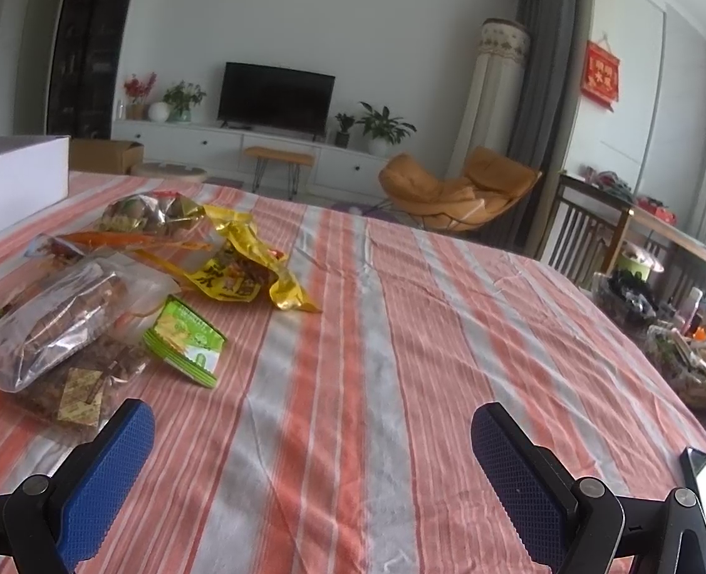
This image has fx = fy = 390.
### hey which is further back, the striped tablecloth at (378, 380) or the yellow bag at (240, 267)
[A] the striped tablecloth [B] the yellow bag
[B]

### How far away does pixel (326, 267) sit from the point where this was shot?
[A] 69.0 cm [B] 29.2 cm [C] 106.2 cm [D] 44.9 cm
[D]

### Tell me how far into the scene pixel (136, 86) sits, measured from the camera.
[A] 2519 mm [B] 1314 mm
[A]

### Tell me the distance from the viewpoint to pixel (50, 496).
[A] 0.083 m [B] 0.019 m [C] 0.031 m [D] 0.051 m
[D]

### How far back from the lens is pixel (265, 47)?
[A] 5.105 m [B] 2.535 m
[B]

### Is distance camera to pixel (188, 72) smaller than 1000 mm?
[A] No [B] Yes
[A]

